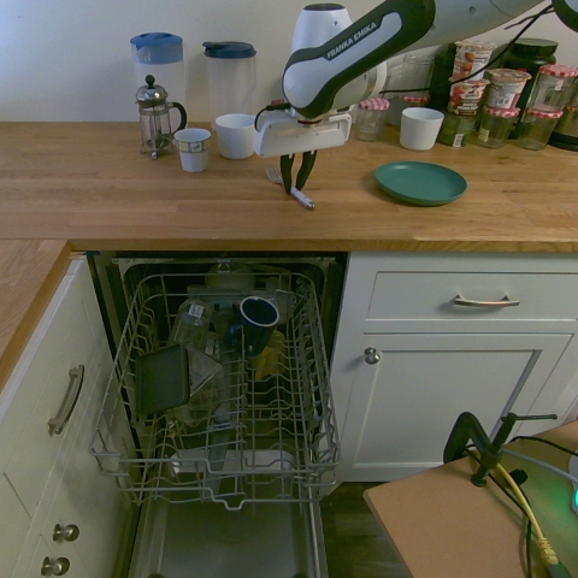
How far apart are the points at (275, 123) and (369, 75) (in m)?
0.189
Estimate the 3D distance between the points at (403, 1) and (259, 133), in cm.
35.2
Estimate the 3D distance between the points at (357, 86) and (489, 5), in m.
0.216
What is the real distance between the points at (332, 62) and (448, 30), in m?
0.150
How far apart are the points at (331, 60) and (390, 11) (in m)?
0.099
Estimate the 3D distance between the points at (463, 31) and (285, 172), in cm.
43.0
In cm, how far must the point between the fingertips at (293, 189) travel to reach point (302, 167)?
5.1
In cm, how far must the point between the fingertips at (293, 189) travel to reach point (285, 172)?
6.1
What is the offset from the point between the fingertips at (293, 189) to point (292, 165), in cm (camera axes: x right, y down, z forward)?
-0.9, -3.6, -5.9
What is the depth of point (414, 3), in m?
0.564
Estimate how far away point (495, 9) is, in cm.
54.4
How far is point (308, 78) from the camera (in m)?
0.695
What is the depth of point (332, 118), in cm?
89.5
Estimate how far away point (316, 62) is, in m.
0.681
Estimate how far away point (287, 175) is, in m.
0.968
